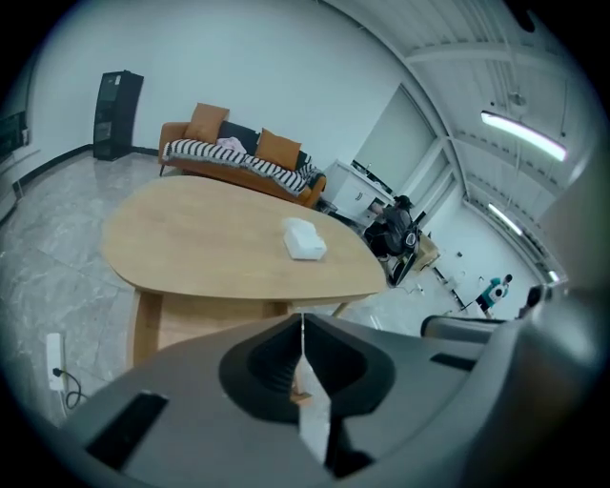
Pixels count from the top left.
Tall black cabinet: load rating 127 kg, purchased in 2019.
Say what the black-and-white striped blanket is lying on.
The striped blanket is lying on the sofa.
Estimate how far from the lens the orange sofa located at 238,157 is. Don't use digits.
One hundred twenty-one centimetres.
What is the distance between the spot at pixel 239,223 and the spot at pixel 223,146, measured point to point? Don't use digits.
One hundred forty-seven centimetres.
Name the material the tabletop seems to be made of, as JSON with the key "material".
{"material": "wood"}
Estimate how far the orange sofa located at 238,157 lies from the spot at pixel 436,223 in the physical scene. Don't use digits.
Five hundred thirty-eight centimetres.
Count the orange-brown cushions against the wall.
There are two orange-brown cushions.
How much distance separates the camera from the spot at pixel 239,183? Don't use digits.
One hundred twenty-nine centimetres.
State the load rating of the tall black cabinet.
The tall black cabinet has a load rating of 127 kg.
